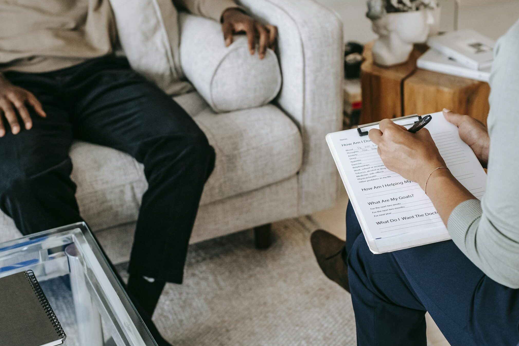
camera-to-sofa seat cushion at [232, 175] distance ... 1.81 m
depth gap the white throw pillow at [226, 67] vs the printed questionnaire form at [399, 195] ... 0.57 m
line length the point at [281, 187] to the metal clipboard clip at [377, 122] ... 0.49 m
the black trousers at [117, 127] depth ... 1.79 m
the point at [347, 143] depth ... 1.39 m
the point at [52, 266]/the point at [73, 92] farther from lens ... The point at [73, 92]
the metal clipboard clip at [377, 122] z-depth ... 1.49 m
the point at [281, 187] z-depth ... 1.93 m
